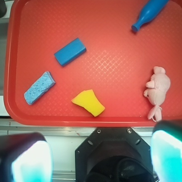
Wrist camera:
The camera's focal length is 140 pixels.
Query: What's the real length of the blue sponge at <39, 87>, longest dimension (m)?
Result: About 0.071 m.
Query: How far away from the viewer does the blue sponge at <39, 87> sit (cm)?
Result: About 26.9 cm.
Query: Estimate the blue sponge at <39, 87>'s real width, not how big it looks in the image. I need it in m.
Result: About 0.029 m.
